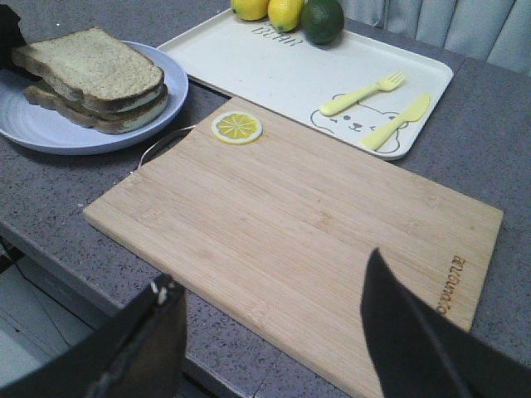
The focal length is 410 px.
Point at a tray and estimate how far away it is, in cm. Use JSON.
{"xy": [283, 78], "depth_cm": 58.2}
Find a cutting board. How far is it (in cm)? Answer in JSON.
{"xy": [289, 215], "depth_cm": 38.4}
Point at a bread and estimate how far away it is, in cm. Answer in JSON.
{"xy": [90, 62], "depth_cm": 46.5}
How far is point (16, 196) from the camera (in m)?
0.399
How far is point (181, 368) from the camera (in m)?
0.111
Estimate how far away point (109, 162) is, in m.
0.442
